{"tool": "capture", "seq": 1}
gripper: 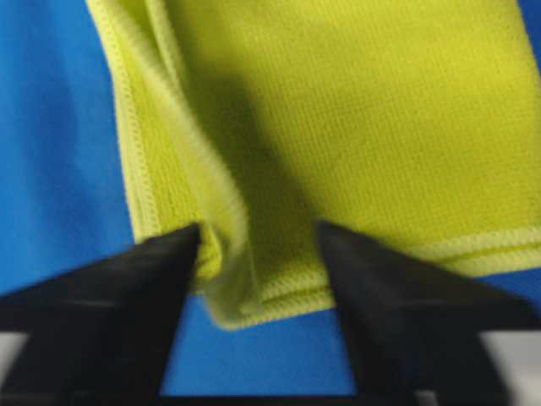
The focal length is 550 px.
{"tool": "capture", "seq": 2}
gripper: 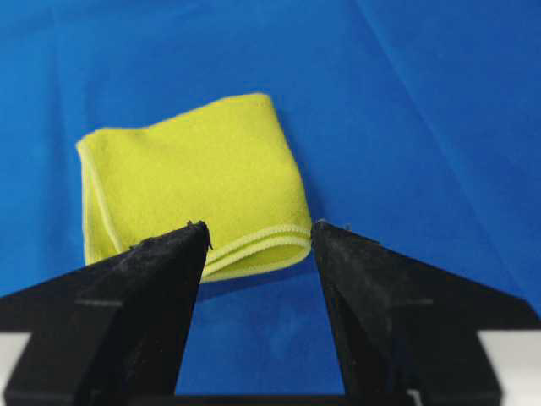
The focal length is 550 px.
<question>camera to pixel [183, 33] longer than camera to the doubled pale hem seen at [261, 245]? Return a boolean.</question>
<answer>True</answer>
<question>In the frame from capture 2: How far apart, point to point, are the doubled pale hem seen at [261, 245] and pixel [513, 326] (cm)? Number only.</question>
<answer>26.5</answer>
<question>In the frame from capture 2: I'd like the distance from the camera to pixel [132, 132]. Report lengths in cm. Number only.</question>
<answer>42.2</answer>
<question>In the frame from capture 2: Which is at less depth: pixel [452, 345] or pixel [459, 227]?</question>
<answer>pixel [452, 345]</answer>
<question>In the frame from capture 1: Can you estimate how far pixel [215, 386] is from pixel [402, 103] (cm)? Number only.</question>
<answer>12.6</answer>
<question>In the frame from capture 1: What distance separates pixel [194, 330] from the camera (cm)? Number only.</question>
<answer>21.4</answer>
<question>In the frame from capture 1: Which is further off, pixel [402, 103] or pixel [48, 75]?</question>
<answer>pixel [48, 75]</answer>
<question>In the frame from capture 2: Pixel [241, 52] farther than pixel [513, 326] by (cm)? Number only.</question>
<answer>41.1</answer>
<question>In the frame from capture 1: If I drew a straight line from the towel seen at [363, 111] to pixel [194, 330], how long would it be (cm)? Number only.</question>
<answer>10.4</answer>
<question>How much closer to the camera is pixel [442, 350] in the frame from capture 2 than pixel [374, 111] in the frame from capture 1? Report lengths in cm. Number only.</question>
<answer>11.4</answer>
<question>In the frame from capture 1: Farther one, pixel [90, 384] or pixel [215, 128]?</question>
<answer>pixel [215, 128]</answer>
